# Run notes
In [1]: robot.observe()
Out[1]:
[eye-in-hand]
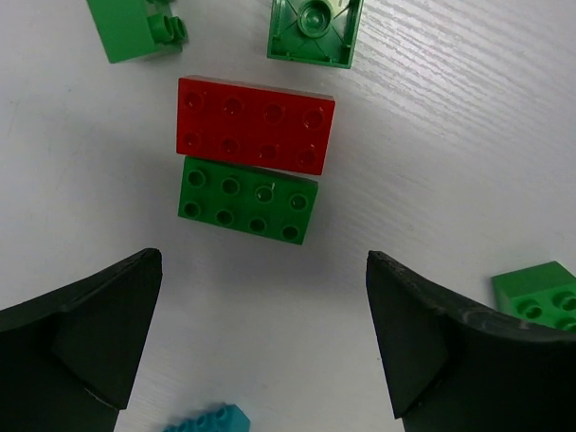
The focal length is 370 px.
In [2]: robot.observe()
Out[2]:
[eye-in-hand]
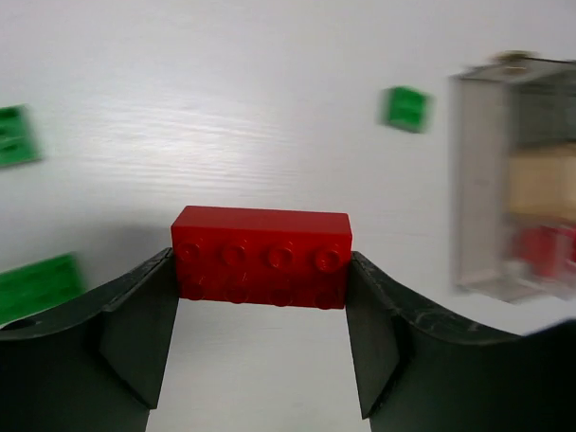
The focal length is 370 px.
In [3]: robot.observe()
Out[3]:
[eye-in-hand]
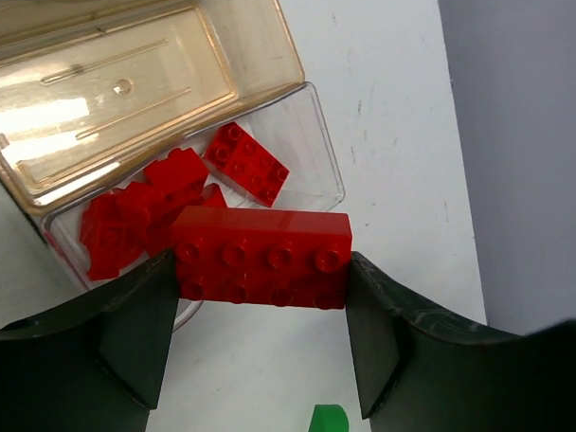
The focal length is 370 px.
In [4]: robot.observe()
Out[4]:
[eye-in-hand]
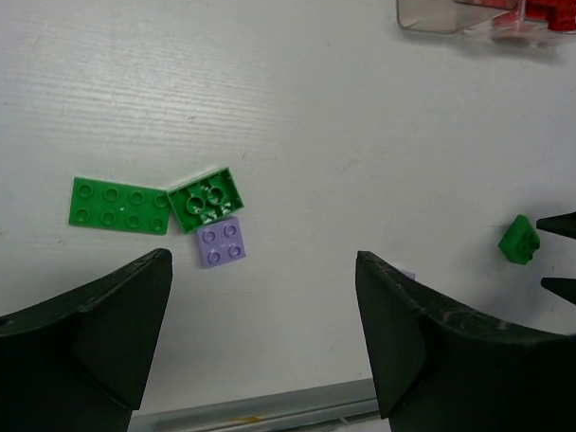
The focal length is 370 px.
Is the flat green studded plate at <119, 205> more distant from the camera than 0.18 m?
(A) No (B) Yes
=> (B)
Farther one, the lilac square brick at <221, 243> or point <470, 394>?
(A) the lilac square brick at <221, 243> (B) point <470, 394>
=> (A)
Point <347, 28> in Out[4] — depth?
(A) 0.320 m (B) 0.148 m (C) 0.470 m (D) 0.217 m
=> (A)
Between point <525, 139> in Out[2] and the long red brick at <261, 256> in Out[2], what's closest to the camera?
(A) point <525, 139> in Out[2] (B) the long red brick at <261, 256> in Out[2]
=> (B)
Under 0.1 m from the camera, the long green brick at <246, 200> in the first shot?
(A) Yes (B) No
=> (B)
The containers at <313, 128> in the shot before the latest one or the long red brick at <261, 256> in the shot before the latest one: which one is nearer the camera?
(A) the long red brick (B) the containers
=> (A)
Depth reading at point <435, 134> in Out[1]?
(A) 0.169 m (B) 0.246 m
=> (A)
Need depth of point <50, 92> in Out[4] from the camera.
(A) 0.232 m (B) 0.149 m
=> (A)
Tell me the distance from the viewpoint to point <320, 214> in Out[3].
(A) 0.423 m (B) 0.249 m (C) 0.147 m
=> (C)
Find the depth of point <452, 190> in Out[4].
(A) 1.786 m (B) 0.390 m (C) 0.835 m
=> (B)
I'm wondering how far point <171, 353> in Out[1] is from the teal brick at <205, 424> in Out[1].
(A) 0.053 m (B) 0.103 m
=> (A)
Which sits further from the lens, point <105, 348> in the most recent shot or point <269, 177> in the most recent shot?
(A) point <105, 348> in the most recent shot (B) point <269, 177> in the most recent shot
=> (B)
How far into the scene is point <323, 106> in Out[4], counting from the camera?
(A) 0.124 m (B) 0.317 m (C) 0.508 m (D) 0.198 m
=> (B)
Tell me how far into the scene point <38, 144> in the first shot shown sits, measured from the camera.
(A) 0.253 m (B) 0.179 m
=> (B)
